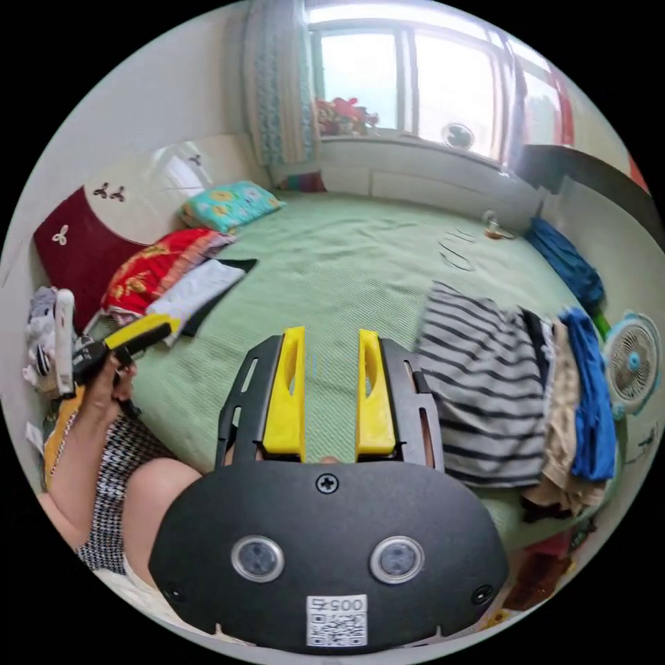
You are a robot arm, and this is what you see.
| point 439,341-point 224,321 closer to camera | point 439,341 |
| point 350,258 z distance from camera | 0.513 m |
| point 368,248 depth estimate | 0.558 m |
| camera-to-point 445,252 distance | 0.570 m |
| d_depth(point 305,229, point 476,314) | 0.320 m |
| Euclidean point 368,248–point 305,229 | 0.287 m |
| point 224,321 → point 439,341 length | 0.438 m |
